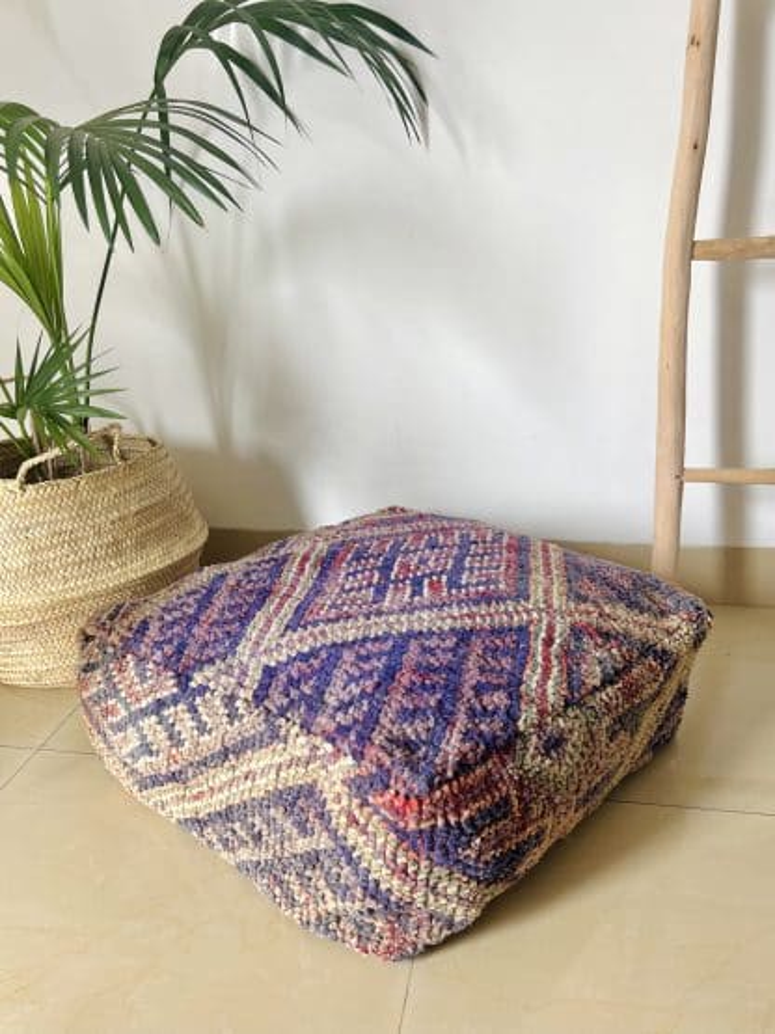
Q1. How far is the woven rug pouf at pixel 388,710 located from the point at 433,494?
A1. 2.9 ft

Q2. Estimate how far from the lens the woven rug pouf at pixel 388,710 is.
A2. 6.0 ft

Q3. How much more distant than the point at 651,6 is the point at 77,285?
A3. 1.2 ft

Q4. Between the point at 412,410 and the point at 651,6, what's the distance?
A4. 2.4 ft

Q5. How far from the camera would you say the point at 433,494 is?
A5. 8.8 ft

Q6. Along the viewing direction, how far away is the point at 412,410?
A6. 8.6 ft

